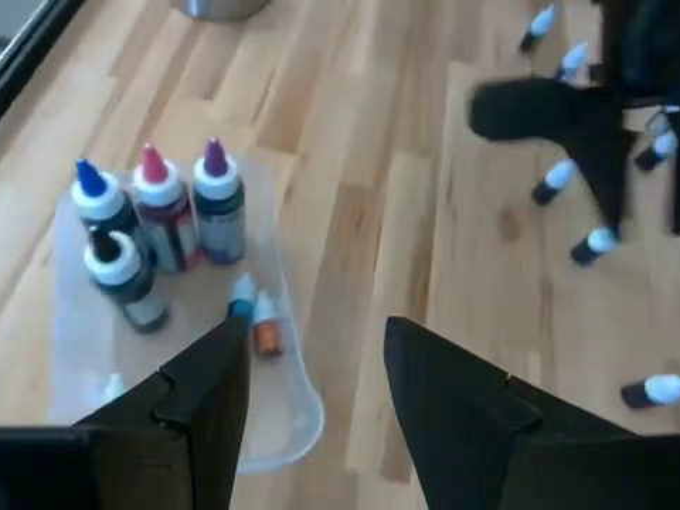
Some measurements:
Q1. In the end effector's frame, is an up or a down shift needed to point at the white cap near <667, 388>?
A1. down

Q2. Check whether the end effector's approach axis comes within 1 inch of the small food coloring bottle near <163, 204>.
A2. no

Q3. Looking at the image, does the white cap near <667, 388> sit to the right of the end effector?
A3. yes

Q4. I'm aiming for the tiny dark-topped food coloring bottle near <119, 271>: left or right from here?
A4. left

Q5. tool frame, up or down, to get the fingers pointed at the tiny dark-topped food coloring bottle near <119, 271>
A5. down

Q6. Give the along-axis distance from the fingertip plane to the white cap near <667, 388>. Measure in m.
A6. 0.162 meters

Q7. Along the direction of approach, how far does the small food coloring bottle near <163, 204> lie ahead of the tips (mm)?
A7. 189 millimeters

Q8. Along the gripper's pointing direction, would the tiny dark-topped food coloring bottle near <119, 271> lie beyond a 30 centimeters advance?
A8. no

